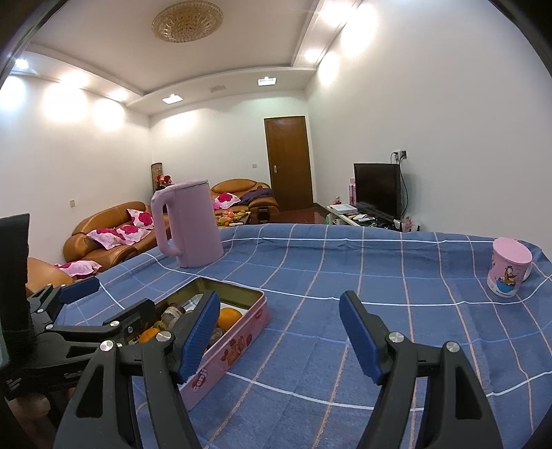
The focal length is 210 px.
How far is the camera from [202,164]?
4.13 m

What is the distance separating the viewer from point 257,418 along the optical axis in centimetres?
15.1

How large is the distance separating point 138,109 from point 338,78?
155.75 inches

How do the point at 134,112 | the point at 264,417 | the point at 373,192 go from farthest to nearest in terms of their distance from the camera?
the point at 134,112 > the point at 373,192 > the point at 264,417

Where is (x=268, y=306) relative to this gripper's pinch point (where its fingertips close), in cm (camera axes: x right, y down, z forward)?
(-1.7, 7.7, 21.1)

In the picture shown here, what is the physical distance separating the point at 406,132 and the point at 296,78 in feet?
10.07

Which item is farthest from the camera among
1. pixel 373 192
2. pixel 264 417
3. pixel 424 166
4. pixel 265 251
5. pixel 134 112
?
pixel 134 112

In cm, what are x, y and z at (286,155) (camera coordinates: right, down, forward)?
(17.2, -175.8, 430.6)

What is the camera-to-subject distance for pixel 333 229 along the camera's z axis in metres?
0.49

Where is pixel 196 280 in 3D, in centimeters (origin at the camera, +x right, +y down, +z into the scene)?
(-14.8, 7.8, 36.0)

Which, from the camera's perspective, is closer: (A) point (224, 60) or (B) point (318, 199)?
(A) point (224, 60)

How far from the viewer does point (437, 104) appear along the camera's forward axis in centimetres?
86.7

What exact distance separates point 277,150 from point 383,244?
427.0 cm

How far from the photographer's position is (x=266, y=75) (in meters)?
3.06

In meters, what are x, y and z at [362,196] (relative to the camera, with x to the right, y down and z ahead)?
(0.861, -0.426, 2.020)

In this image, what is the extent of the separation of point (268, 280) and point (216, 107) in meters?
4.66

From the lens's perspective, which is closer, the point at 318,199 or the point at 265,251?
the point at 265,251

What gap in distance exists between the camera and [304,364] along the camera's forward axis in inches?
8.56

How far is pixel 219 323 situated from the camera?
0.28 metres

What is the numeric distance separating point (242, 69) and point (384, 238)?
12.555 feet

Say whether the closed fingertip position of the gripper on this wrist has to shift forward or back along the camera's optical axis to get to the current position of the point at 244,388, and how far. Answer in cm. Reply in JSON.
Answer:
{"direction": "forward", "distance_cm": 5.9}

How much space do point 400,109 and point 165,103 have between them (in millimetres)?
4356

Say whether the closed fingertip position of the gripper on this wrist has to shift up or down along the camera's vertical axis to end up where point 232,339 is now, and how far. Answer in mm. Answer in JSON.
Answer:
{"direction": "down", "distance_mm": 83}

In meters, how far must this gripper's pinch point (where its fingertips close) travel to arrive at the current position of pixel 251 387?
0.14

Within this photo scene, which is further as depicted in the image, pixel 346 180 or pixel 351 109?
pixel 346 180

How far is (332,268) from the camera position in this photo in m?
0.43

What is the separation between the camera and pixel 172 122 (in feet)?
12.41
